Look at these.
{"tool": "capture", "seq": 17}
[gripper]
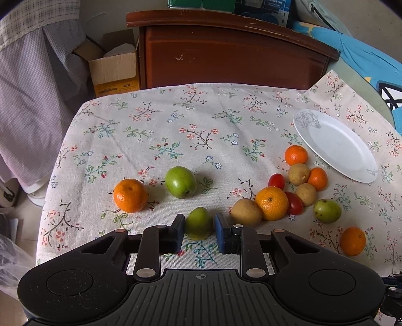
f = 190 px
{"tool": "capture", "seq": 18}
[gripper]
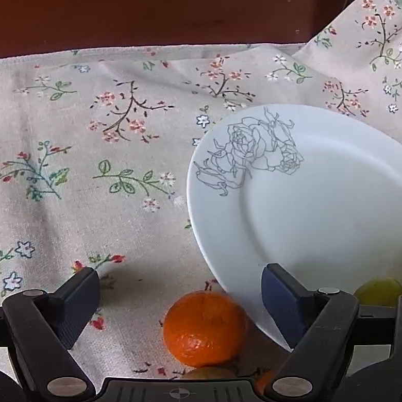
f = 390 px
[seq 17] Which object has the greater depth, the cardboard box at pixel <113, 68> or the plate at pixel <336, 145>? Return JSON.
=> {"result": "cardboard box"}
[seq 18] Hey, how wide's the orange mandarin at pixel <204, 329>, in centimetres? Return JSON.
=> {"result_cm": 4}
